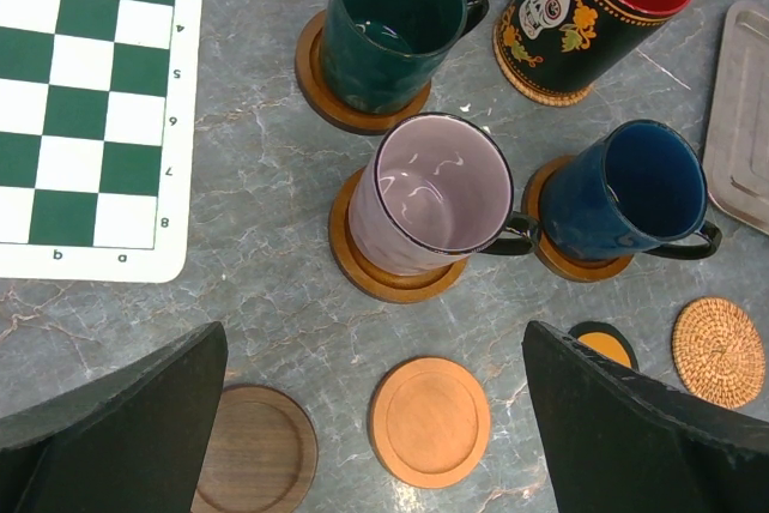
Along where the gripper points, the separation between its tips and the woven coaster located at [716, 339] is 158 mm.
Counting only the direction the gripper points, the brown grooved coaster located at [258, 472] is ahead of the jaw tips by 29 mm.
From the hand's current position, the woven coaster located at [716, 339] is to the right.
